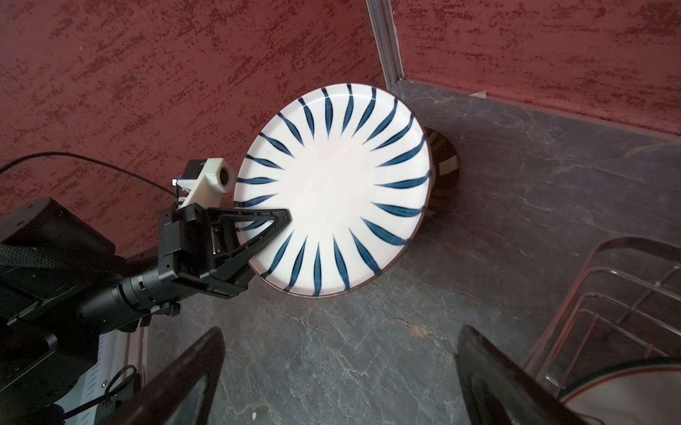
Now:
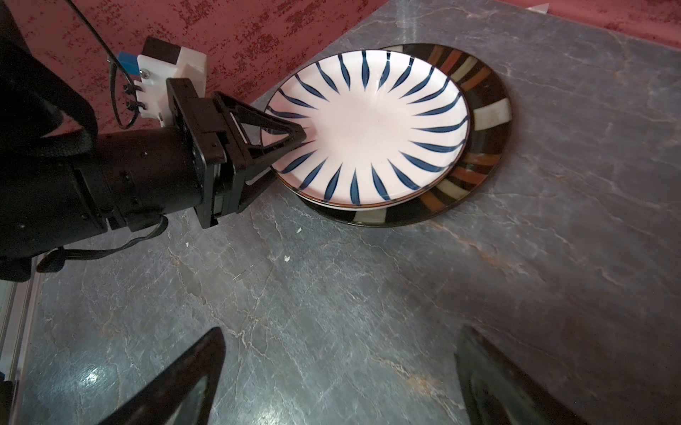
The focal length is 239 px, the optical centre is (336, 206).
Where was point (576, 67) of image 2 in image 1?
[502, 130]
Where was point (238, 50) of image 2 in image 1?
hidden
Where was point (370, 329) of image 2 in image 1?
[384, 303]
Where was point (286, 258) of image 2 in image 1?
hidden
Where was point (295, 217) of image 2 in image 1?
hidden
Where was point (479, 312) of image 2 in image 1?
[449, 283]
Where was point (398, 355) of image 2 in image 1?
[402, 315]
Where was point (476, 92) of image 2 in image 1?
[439, 152]
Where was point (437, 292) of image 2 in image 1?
[424, 275]
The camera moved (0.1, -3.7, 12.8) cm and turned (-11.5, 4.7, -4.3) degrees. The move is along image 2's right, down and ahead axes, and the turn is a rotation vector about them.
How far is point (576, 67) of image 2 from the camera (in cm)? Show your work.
In image 1: (502, 130)
Lens distortion: small, but non-square pixels can throw off triangulation
Depth ≈ 23.6 cm
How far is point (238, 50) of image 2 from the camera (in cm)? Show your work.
In image 1: hidden, so can't triangulate
Depth ≈ 37.1 cm
